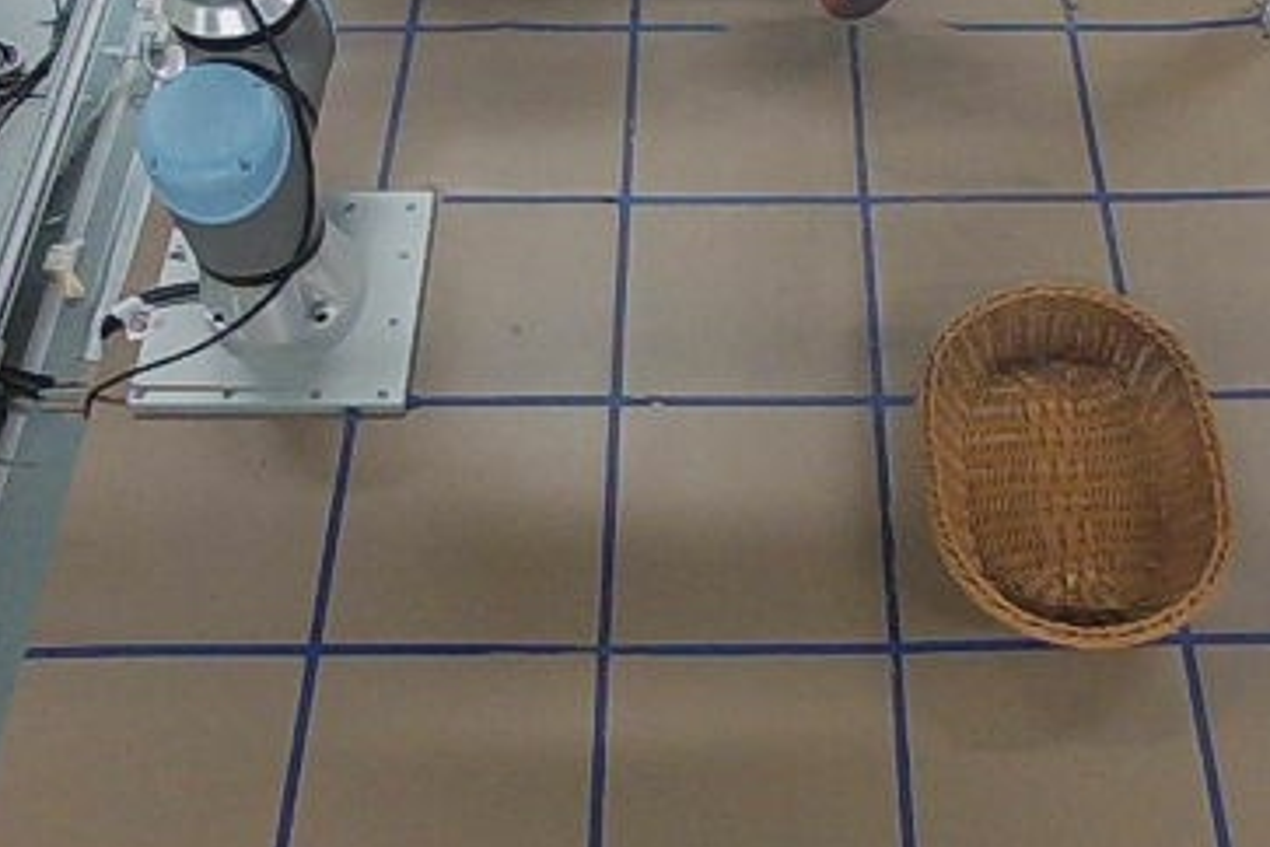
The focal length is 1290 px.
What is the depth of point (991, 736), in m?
1.027
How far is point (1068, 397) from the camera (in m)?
1.161
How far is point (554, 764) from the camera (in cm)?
101.8
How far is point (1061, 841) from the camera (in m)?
0.983
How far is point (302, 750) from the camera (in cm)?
102.5
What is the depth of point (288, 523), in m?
1.124
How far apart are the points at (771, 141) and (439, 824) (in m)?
0.751
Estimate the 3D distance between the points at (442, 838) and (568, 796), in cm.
10.0
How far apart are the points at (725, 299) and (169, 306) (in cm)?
52.5
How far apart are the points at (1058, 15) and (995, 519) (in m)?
0.646
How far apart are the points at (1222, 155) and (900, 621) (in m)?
0.627
